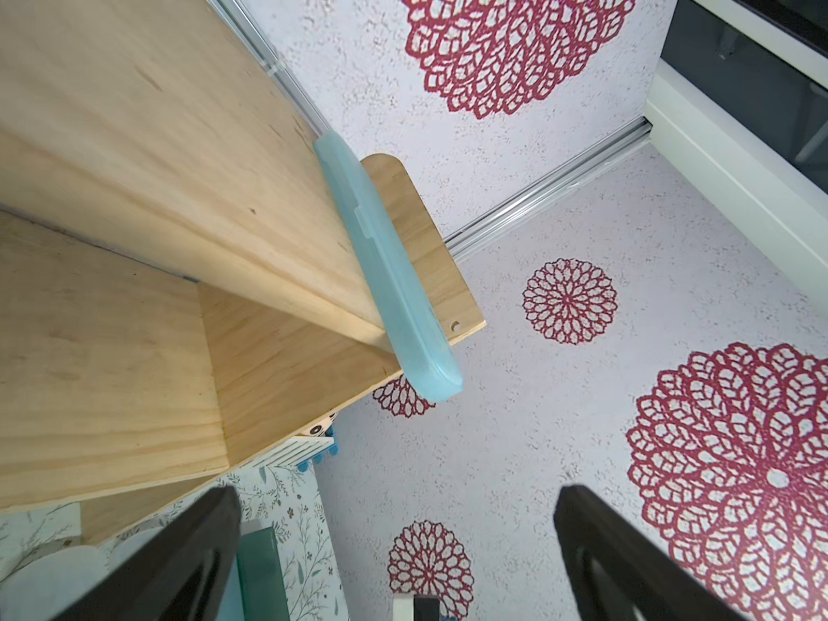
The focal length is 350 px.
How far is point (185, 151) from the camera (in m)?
0.106
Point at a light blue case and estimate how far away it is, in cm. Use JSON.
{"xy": [419, 341], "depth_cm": 19.3}
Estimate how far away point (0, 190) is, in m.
0.066
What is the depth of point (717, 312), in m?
0.604
